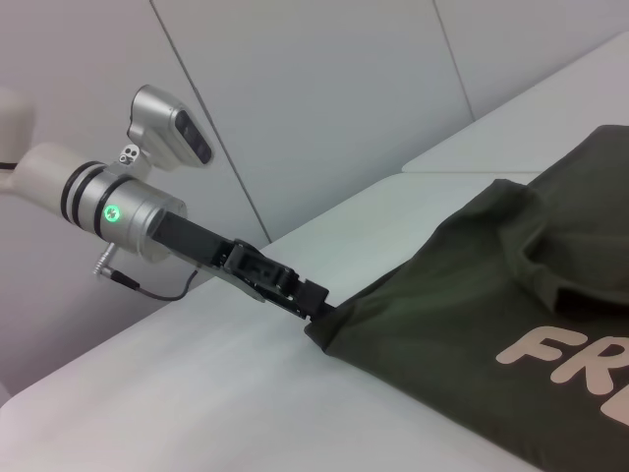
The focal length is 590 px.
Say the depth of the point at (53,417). That's 59.1 cm.
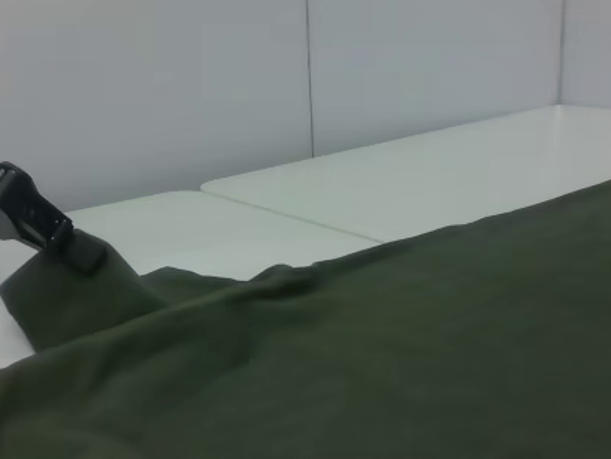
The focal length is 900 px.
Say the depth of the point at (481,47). That's 118.8 cm.
